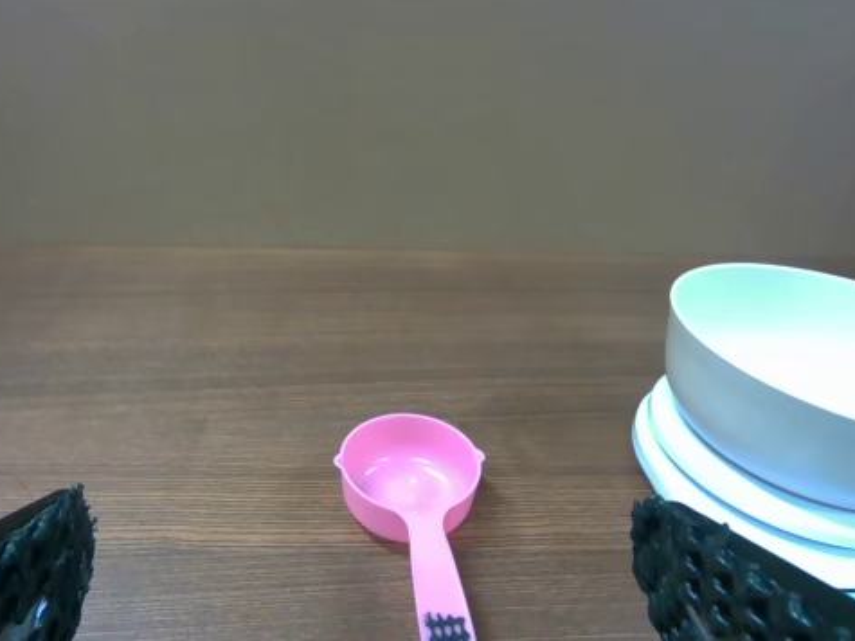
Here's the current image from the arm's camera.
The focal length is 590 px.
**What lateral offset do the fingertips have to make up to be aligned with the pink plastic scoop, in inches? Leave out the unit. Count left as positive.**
-0.7

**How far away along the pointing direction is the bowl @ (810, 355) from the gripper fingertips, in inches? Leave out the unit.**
9.8

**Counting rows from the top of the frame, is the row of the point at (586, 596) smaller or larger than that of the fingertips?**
larger

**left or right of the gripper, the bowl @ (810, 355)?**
right

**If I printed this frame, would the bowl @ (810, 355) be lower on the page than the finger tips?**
no

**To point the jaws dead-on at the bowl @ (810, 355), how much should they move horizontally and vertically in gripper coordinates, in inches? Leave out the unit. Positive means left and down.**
[-10.8, 4.3]

